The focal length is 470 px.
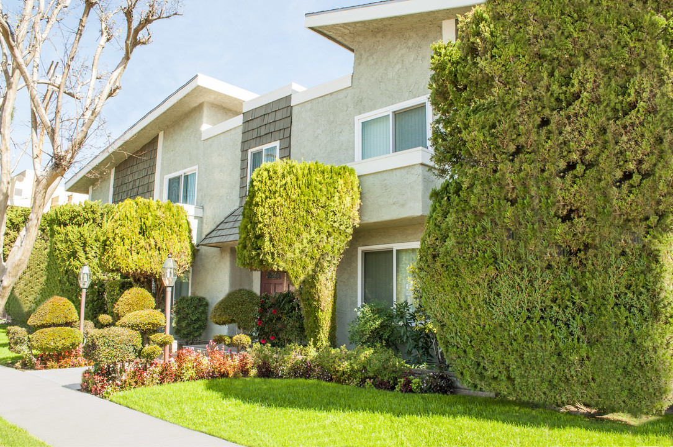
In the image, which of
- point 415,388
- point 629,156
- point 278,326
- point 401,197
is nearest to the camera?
point 629,156

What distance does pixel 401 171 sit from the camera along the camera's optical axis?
9.63 metres

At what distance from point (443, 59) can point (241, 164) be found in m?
8.65

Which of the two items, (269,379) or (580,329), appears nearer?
(580,329)

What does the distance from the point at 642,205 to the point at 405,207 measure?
4630 mm

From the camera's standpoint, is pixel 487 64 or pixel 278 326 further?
pixel 278 326

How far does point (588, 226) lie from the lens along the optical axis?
5.58 m

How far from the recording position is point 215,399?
6996mm

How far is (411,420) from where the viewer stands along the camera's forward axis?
5.71 metres

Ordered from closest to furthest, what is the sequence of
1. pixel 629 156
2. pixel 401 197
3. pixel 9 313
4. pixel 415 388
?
1. pixel 629 156
2. pixel 415 388
3. pixel 401 197
4. pixel 9 313

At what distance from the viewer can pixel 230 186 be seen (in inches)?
588

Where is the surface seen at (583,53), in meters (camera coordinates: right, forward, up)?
(3.08, 5.88, 2.12)

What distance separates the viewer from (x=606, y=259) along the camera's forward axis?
5.48 m

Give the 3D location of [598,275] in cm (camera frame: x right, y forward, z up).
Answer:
(304, 547, -61)

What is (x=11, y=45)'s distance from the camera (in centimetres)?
953

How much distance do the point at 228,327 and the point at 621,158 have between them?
11196mm

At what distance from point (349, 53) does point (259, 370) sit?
8491mm

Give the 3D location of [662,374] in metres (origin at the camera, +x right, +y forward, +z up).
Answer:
(3.55, 5.12, -1.64)

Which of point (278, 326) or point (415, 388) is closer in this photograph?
point (415, 388)

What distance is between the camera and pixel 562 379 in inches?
219

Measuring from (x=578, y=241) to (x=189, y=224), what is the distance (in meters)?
11.6

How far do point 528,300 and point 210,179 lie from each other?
12.2 m

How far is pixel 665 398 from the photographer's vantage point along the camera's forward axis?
5.16 m
